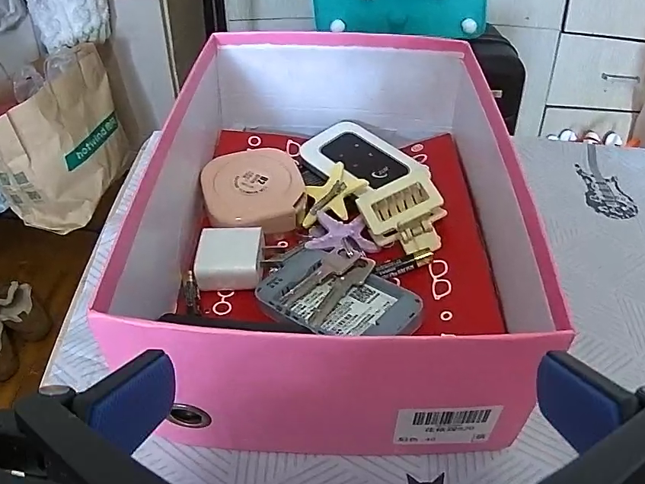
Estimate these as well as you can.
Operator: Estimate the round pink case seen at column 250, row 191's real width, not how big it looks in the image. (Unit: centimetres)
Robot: 7.3 cm
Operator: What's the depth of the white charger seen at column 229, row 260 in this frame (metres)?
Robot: 0.352 m
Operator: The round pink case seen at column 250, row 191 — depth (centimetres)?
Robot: 39.5 cm
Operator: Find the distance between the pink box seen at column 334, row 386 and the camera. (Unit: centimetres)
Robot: 23.5 cm
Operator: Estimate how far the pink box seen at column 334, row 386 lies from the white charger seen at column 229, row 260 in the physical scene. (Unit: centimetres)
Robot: 14.3 cm
